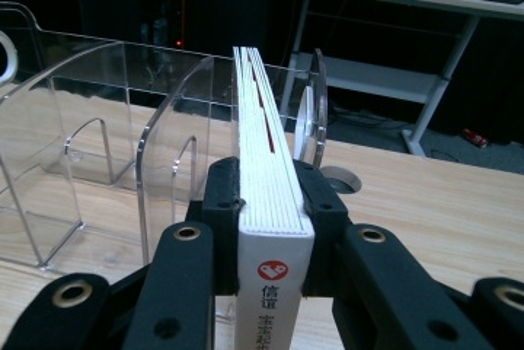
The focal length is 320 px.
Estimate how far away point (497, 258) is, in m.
0.275
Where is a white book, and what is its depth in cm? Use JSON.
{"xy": [270, 197], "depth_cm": 8.3}
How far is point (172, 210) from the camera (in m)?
0.221
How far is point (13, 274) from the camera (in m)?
0.221
